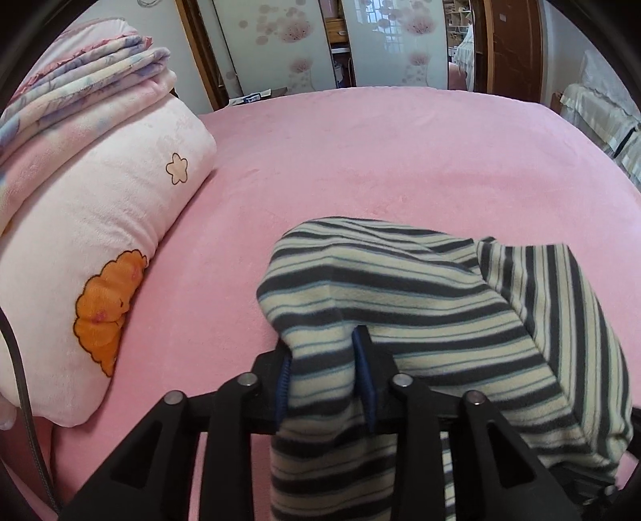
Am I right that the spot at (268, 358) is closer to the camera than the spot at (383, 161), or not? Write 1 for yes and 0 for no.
1
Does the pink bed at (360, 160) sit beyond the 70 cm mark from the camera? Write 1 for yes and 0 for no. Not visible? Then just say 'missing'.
0
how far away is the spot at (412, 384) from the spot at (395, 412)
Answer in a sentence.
The estimated distance from the spot at (412, 384) to the spot at (395, 412) is 1.3 cm.
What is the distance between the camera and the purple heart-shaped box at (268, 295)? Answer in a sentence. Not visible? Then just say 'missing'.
missing
